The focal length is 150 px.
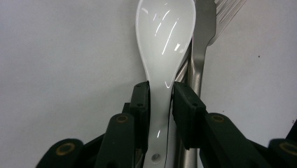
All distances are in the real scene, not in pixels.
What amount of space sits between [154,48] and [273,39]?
0.130 meters

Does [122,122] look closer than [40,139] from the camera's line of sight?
Yes

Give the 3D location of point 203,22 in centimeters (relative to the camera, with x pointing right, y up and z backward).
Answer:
(4.2, 4.7, -11.5)

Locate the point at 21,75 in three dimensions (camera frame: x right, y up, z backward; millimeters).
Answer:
(-79, 6, -94)

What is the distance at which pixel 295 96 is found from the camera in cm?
14.6

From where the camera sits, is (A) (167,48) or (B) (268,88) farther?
(B) (268,88)

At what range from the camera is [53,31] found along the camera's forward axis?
0.100 metres

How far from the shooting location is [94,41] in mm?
106

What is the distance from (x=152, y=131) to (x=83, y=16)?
0.091 metres

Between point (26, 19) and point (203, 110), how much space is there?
0.395ft

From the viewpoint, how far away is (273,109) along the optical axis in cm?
13.9

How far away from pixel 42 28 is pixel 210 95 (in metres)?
0.131

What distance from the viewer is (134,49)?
4.43 inches

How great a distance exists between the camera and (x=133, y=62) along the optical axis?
4.39 inches

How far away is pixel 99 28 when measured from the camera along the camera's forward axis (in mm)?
108

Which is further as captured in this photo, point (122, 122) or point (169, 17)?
point (169, 17)

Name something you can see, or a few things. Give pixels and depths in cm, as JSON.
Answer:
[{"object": "fork", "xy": [207, 31], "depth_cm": 11.7}, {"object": "white spoon", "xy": [165, 38], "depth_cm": 9.3}]

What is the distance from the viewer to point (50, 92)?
9.7 cm
